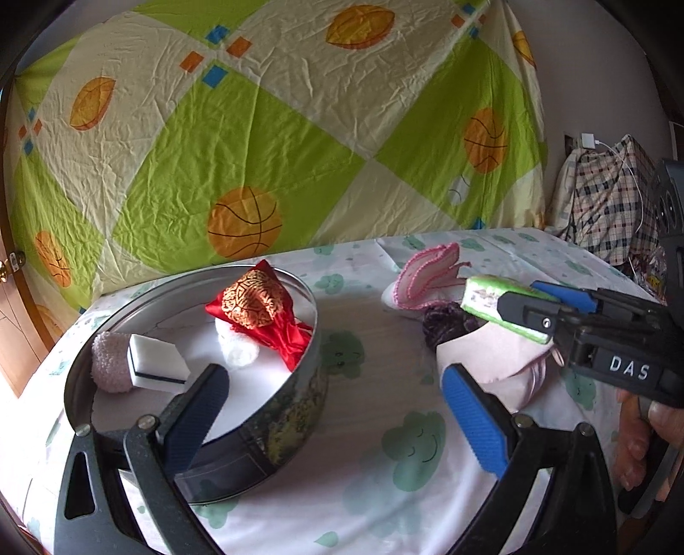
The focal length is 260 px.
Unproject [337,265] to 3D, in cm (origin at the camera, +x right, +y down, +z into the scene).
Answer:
(0.5, -4.5, 43.8)

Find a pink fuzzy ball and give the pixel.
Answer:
(109, 363)

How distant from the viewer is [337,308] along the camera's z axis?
12.64 inches

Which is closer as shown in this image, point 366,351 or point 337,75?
point 366,351

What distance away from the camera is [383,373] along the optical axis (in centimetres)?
21.9

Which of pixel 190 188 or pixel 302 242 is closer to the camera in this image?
pixel 190 188

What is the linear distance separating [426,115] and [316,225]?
0.318m

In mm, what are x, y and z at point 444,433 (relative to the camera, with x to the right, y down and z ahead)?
(79, 101, 155)

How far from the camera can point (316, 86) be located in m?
0.345

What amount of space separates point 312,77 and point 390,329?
1.395 ft

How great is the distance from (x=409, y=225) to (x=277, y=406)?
1.602ft

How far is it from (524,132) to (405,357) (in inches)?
24.29

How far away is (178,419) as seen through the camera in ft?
0.220

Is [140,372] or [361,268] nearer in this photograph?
[140,372]

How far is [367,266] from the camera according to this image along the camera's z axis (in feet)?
1.378

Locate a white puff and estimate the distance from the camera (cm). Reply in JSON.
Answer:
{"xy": [240, 349], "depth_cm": 22.5}

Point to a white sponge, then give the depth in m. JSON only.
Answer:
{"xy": [156, 363], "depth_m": 0.189}

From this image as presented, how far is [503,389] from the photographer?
0.151 meters

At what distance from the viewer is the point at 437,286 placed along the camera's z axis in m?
0.263

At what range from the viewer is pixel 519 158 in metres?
0.454
